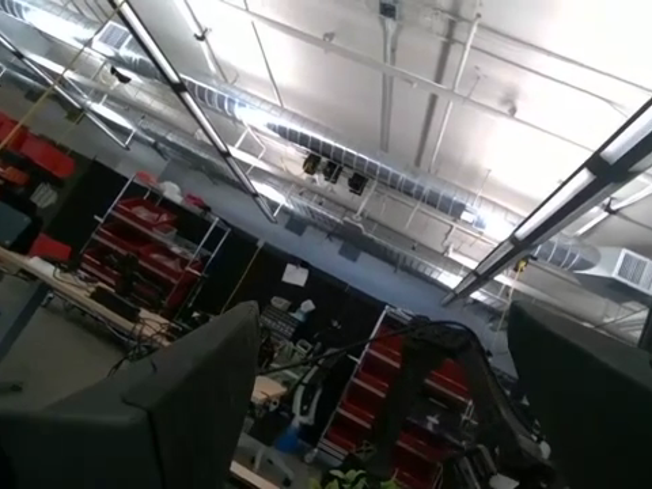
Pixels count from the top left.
Q: Going by depth from the camera, is pixel (72, 105) the nearer one relative to pixel (275, 57)? (Y/N)
A: N
Q: Find which of pixel (14, 133) and pixel (182, 311) lies farther from the camera.
A: pixel (182, 311)
Q: Camera distance of pixel (616, 463), in metres?
A: 0.07 meters
Q: Give the 3D distance separating pixel (643, 55) and pixel (14, 133). In metres, please.
A: 3.31 meters
Q: What's the distance to pixel (643, 55) from the camera position, in metres?
A: 2.10 meters
Q: Depth of pixel (78, 222) from the viewer, in metres?
A: 5.39 meters
Q: How far is pixel (78, 222) from pixel (275, 57), in metres?
A: 3.38 meters
